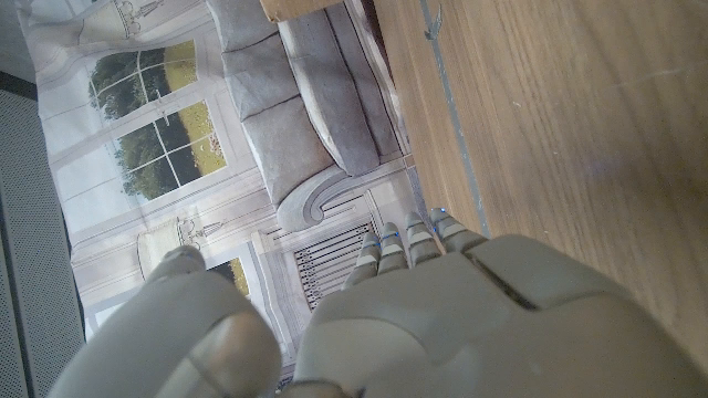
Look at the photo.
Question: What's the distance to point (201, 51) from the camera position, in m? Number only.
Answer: 0.595

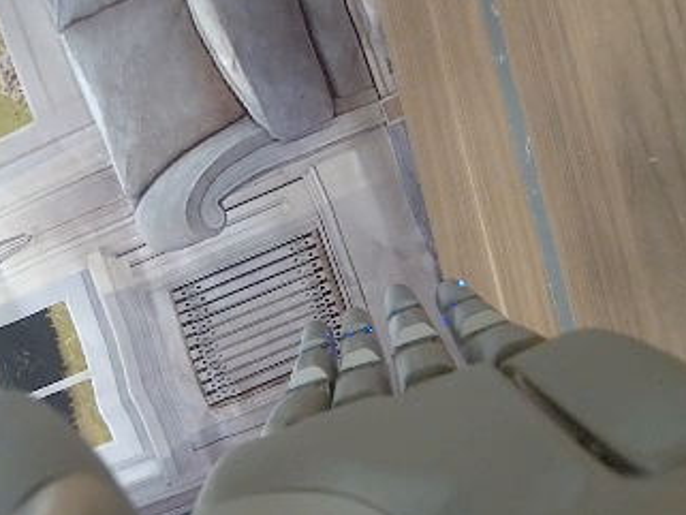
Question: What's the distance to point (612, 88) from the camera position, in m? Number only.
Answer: 0.199

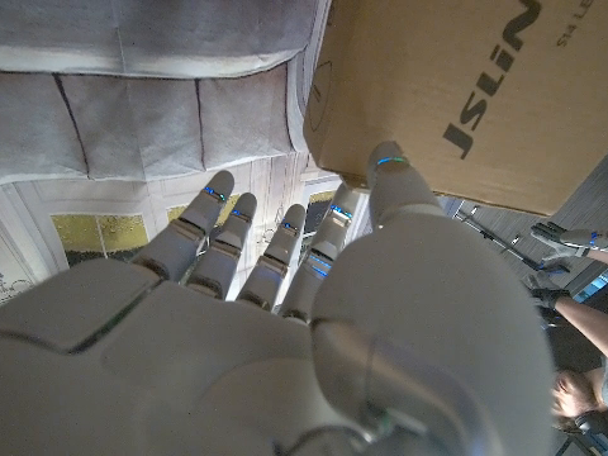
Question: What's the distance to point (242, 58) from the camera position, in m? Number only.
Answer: 0.443

